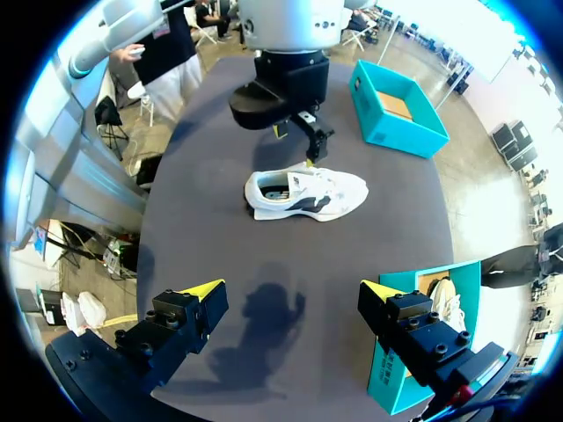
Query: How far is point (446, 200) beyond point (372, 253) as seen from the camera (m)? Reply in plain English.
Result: The depth of point (446, 200) minus the depth of point (372, 253) comes out to 1.090 m.
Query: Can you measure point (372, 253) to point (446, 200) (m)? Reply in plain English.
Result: The distance separating point (372, 253) and point (446, 200) is roughly 1.856 m.
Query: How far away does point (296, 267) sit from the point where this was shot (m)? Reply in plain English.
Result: The camera sees point (296, 267) at a depth of 0.407 m.
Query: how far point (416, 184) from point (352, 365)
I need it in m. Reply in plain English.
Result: The distance from point (416, 184) to point (352, 365) is 0.579 m.
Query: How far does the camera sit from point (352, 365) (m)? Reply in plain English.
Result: The depth of point (352, 365) is 0.342 m.
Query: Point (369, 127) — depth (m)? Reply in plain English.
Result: The depth of point (369, 127) is 0.493 m.
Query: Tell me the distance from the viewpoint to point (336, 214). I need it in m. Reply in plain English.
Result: The distance between the lens and point (336, 214) is 0.427 m.
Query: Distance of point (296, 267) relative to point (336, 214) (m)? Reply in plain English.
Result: The distance separating point (336, 214) and point (296, 267) is roughly 0.155 m.
